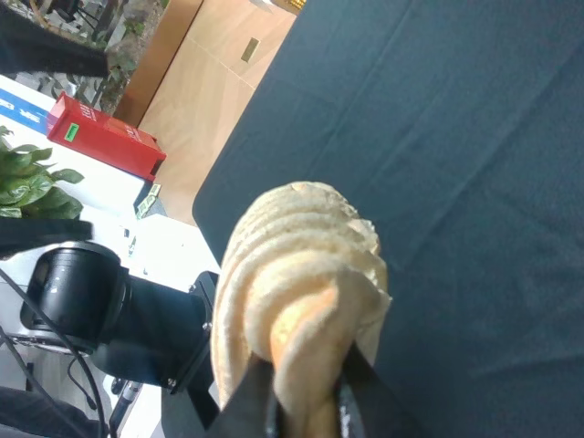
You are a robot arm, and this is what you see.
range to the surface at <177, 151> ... 142 in
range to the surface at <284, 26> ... 119 in
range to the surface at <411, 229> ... 17 in
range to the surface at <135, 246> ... 67 in
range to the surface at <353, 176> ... 20 in
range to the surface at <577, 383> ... 12 in
